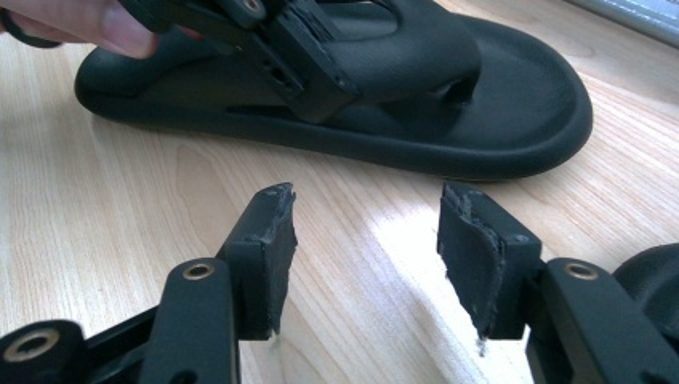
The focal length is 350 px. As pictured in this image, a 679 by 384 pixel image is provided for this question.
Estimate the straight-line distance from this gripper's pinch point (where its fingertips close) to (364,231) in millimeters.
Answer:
50

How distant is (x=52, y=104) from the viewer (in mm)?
244

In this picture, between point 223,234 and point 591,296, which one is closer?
point 591,296

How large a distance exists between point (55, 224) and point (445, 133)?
0.211m

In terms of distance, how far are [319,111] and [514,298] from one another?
95mm

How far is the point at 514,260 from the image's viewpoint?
7.0 centimetres

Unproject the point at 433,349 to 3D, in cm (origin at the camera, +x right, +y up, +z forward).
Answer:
(3.6, -6.0, 13.2)

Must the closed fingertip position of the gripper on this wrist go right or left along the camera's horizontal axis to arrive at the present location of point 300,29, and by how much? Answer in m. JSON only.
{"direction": "left", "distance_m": 0.022}

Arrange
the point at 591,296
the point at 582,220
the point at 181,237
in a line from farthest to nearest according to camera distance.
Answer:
the point at 181,237 > the point at 582,220 > the point at 591,296

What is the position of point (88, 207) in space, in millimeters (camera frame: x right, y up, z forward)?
(-139, -9, 192)

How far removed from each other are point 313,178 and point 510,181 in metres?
0.095

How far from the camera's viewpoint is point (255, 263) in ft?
0.229

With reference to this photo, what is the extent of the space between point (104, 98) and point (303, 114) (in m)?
0.136

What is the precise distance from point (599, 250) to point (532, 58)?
98mm

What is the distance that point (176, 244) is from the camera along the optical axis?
172 mm

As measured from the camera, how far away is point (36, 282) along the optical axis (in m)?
0.173

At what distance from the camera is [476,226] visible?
78 millimetres

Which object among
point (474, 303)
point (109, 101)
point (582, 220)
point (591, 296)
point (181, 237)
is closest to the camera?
point (591, 296)

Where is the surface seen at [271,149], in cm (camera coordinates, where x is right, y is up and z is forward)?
(-3.7, 2.3, 19.4)

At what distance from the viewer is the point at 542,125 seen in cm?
15.1

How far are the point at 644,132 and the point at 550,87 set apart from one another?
0.052m

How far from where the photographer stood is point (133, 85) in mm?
192

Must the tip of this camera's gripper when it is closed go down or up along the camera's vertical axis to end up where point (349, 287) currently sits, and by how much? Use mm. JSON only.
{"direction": "down", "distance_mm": 34}

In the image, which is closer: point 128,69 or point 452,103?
point 452,103

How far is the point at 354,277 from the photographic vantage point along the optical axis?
5.94 inches

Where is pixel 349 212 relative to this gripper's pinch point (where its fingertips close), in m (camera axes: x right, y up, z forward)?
(-0.003, -0.003, 0.055)

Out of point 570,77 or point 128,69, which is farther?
point 128,69
